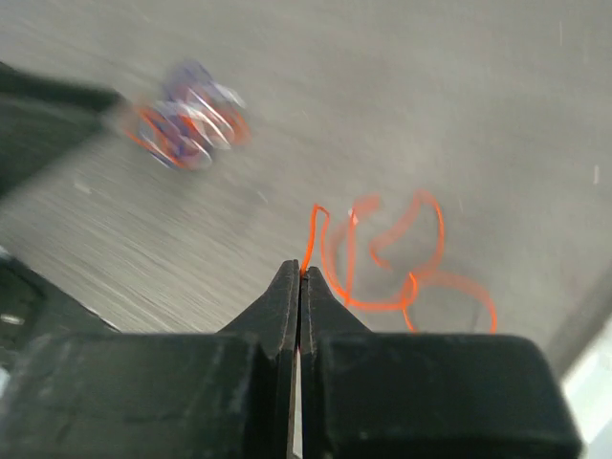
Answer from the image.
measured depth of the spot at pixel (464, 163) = 28 centimeters
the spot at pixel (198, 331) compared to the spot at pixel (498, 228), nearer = the spot at pixel (498, 228)
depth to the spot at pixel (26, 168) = 21 centimeters
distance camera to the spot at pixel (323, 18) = 32 centimeters
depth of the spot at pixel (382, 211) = 29 centimeters
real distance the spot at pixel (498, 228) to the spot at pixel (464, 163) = 5 centimeters
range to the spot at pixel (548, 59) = 27 centimeters
